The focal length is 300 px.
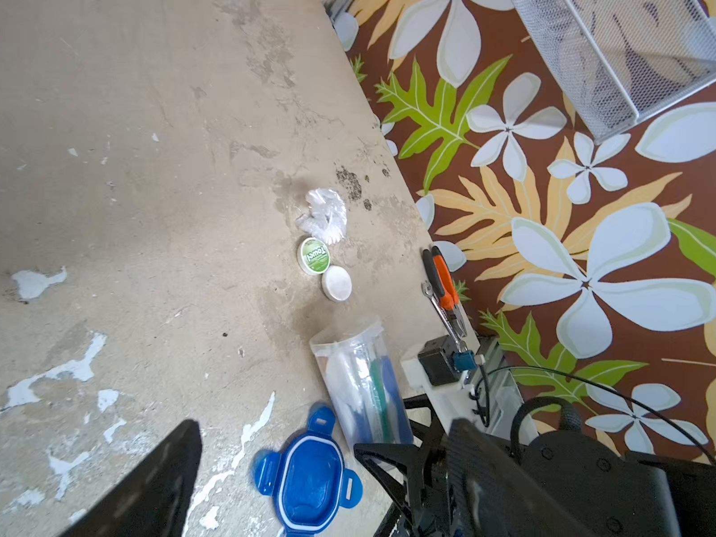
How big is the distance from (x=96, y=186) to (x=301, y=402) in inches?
11.08

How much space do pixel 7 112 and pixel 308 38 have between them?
0.44 m

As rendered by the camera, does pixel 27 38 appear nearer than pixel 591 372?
Yes

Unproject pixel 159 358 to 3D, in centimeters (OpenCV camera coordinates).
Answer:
(-17.4, 7.4, 24.7)

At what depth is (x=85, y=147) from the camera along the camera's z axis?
0.25m

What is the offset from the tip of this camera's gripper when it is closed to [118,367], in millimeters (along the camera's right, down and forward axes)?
(-185, 26, 131)

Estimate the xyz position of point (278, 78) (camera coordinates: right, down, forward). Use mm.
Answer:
(-120, -264, 435)

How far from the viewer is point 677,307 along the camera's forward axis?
1.602 ft

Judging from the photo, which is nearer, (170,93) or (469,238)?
(170,93)

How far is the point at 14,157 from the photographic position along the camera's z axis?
0.21 meters

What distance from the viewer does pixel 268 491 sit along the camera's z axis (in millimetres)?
280

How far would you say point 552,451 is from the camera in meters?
0.20

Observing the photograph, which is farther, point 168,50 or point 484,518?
point 168,50

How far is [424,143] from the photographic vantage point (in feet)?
2.06

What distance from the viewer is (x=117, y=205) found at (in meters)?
0.25

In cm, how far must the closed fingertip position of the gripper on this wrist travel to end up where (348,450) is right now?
30.4

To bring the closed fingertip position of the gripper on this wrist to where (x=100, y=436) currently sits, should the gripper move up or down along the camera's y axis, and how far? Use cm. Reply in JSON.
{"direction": "down", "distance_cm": 6.9}

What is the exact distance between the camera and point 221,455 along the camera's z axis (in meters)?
0.26

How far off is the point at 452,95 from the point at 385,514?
2.056ft

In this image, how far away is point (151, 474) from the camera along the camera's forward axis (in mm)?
66

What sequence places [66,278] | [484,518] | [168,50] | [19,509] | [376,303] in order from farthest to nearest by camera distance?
[376,303] > [168,50] > [66,278] > [19,509] > [484,518]

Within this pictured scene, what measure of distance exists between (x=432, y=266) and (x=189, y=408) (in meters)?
0.43

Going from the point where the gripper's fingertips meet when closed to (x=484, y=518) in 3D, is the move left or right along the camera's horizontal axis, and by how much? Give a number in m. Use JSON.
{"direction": "right", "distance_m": 0.042}

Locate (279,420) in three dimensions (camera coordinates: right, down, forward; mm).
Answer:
(-83, 149, 309)

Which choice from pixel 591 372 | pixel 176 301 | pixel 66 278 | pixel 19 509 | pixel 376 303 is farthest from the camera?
pixel 591 372

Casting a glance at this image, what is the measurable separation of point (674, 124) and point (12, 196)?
714mm

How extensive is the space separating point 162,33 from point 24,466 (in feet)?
1.33
